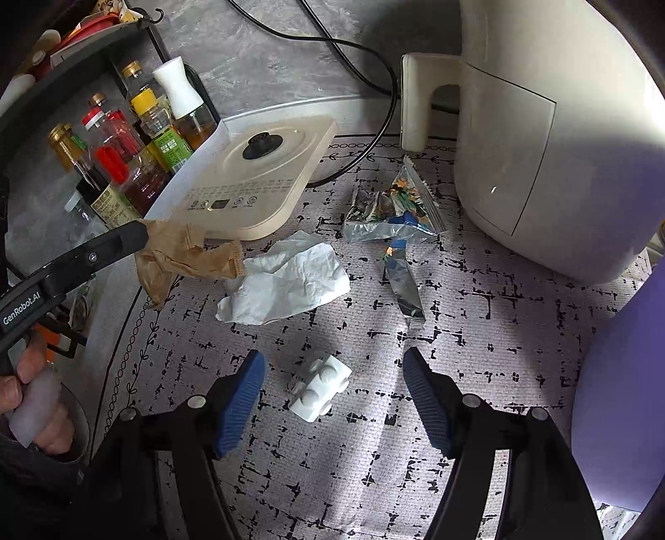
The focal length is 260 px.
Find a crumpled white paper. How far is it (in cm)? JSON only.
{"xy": [287, 283], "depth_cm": 19.2}
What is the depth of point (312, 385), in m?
0.138
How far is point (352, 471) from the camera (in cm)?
12.7
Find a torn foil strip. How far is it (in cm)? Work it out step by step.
Pixel: (403, 286)
Edge pixels: (391, 242), (411, 317)
Size in pixels = √((411 − 391)² + (317 − 242)²) = 78 px
Physical size ≈ 5.6 cm
Depth = focal length × physical size / size in pixels = 260 × 5.6 / 78 = 18.7 cm
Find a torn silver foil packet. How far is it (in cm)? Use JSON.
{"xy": [390, 207], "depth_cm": 18.1}
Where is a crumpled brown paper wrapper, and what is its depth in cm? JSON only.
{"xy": [187, 258], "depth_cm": 13.7}
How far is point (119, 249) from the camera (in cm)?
10.8
